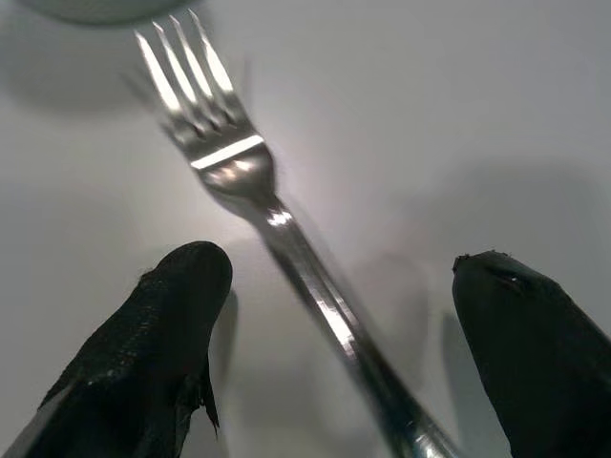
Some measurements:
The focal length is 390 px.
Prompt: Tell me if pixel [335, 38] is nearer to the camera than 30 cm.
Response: Yes.

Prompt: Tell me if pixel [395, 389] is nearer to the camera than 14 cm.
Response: Yes.

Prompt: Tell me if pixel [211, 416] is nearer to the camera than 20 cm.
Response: Yes.

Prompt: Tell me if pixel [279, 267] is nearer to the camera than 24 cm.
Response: Yes.

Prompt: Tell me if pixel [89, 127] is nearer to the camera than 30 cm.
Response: Yes.

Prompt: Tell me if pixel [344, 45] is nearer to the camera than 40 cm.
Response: Yes.

